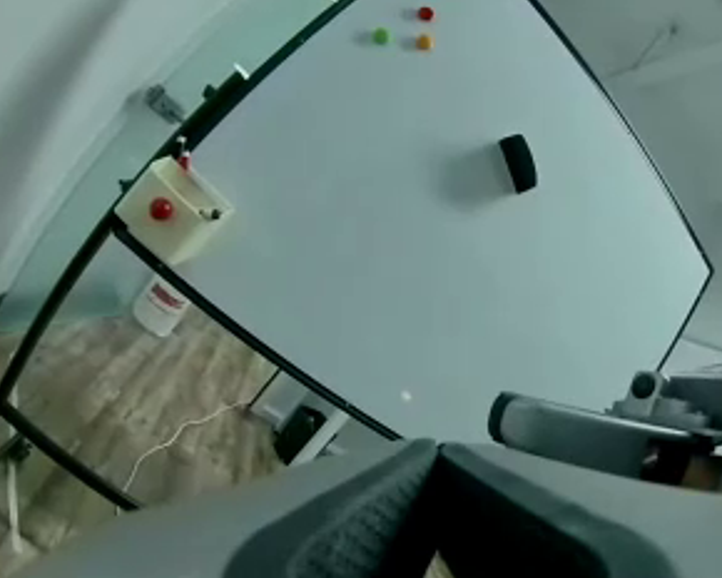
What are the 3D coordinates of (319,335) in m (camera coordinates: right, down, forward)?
(-0.071, 0.080, 0.655)

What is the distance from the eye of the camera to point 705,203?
2600 millimetres

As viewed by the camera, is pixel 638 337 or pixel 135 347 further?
pixel 135 347

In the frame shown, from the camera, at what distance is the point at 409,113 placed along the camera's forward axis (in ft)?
1.998

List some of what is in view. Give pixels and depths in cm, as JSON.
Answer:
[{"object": "whiteboard", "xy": [384, 270], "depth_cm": 65.1}]

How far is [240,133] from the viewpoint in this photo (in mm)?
574

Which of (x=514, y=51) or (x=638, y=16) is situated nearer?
(x=514, y=51)

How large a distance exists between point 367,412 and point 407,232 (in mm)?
339

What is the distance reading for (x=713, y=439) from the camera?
133mm

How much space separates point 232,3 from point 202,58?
211 millimetres

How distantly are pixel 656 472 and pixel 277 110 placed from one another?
644 millimetres

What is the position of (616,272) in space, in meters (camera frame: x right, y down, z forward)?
(0.586, -0.029, 0.742)

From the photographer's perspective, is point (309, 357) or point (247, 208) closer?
point (247, 208)

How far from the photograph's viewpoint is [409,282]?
26.09 inches

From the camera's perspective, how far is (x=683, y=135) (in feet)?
7.354

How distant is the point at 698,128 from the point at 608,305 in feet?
9.157

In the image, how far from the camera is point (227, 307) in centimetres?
62.1

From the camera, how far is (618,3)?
1.819 metres
